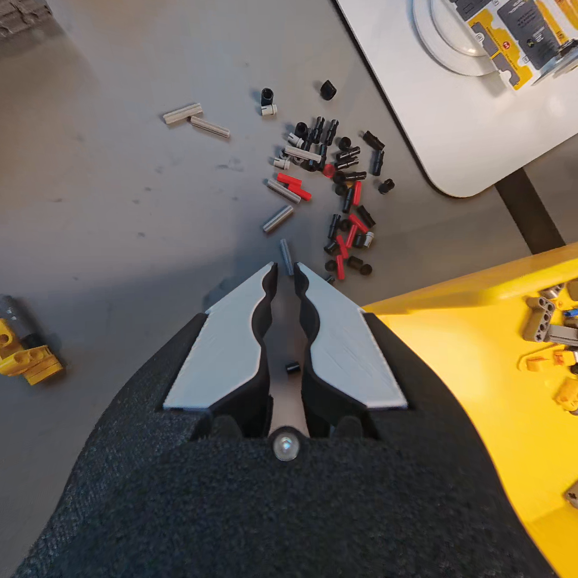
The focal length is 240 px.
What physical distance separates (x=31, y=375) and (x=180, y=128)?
0.527 feet

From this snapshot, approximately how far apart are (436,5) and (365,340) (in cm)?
23.9

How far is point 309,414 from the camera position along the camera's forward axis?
0.512 feet

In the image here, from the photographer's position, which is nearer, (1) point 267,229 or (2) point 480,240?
(1) point 267,229

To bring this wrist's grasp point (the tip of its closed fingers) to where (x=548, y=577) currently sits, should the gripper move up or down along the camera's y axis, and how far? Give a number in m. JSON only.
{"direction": "down", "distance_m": 0.061}

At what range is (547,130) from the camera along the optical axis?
0.612ft

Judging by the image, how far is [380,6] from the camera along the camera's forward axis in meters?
0.17

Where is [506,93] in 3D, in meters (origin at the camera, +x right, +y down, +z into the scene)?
(0.163, -0.146, 0.181)

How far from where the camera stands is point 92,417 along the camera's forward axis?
0.14 m

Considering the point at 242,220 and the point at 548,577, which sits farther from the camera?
the point at 242,220

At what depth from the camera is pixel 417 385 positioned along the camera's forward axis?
68 mm

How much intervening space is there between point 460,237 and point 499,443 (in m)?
0.15

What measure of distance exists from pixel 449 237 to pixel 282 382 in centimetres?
15.6

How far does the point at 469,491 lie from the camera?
0.05m

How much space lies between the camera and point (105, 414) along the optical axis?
0.206 feet

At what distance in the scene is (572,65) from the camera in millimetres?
163

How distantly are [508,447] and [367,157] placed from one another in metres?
0.23

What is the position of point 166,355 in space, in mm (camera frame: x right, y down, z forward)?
(-39, 21, 77)

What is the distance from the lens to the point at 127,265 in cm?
14.3

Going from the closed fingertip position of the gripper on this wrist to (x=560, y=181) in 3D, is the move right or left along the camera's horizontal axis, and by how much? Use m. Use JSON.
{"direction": "right", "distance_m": 0.215}

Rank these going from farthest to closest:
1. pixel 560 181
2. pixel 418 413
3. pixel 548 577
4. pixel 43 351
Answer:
pixel 560 181 > pixel 43 351 > pixel 418 413 > pixel 548 577

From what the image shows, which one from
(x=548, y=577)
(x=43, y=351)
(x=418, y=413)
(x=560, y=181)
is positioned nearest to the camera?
(x=548, y=577)

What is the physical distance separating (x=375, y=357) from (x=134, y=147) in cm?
17.4

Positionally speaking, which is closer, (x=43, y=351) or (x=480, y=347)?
(x=43, y=351)

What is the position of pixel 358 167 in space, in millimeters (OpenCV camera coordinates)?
(47, -83, 166)

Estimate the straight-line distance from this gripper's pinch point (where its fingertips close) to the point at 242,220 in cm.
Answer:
4.1

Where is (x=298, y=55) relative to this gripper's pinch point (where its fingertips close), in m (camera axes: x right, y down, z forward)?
(0.006, -0.141, 0.009)
